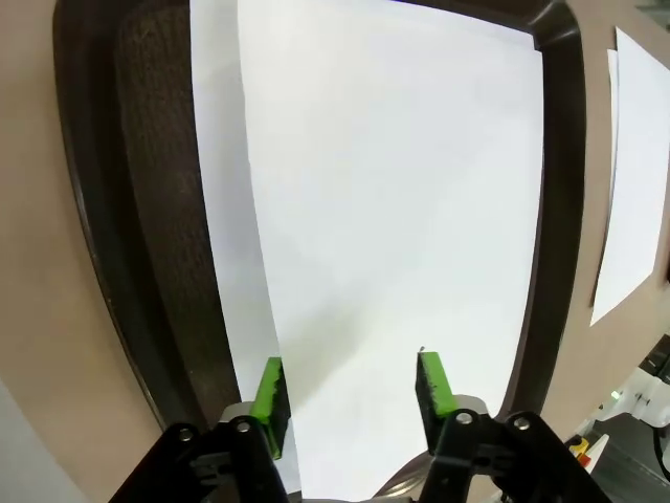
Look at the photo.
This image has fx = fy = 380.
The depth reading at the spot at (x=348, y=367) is 21 cm.
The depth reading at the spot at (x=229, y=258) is 16 cm.
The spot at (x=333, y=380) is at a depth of 21 cm.
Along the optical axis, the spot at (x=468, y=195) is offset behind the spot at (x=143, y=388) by 6 cm.
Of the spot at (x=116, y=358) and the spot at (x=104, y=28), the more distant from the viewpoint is the spot at (x=116, y=358).
